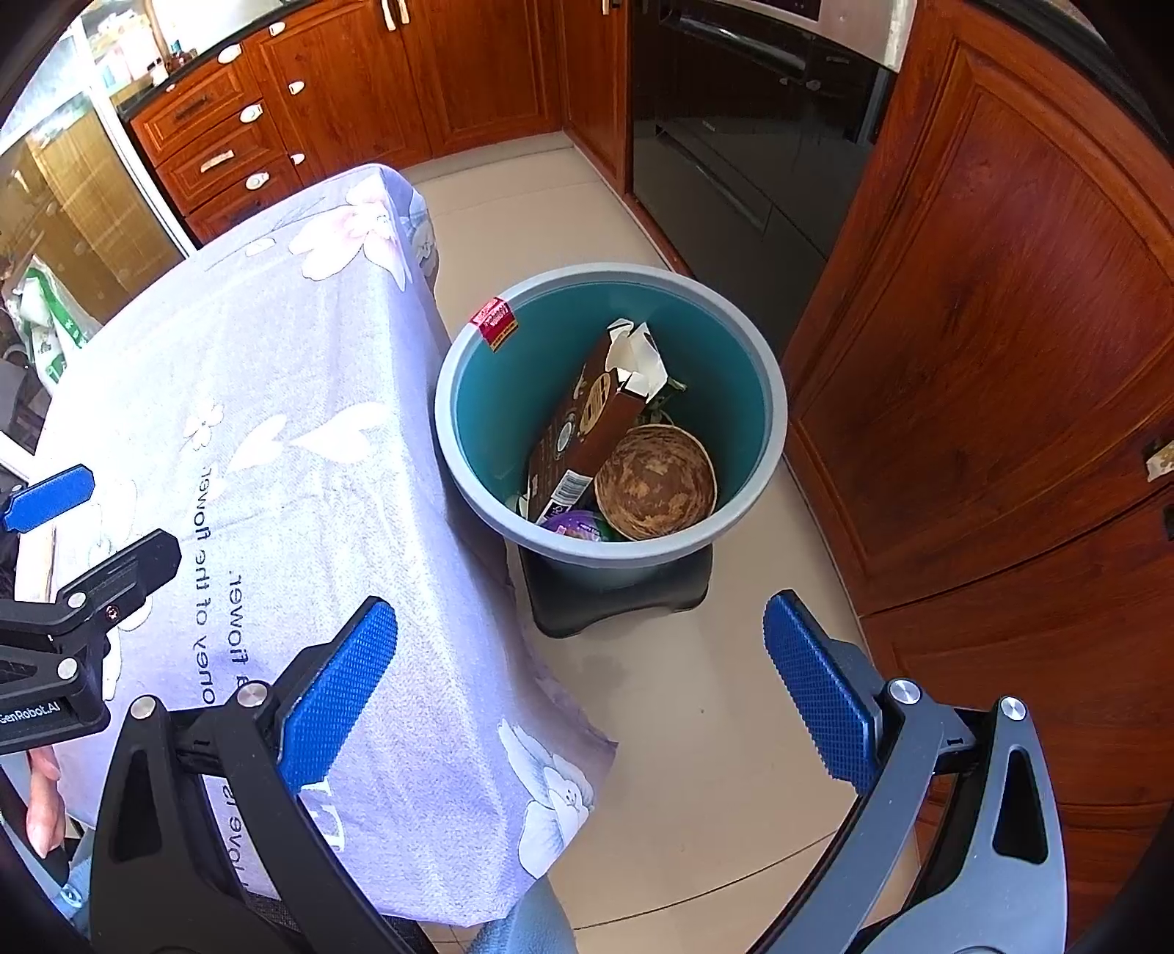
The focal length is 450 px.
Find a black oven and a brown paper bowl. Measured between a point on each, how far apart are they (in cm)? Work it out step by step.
Black oven: pixel (742, 111), depth ≈ 41.1 cm
Brown paper bowl: pixel (657, 485), depth ≈ 39.4 cm
Difference across the image ≈ 49.4 cm
Depth difference = 41.1 - 39.4 = 1.7 cm
Total distance = √(difference across the image² + depth difference²) = √(49.4² + 1.7²) = 49.4 cm
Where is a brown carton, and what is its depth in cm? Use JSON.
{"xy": [588, 434], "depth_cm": 34.0}
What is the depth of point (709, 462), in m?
0.365
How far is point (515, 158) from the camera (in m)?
1.173
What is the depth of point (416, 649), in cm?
17.4
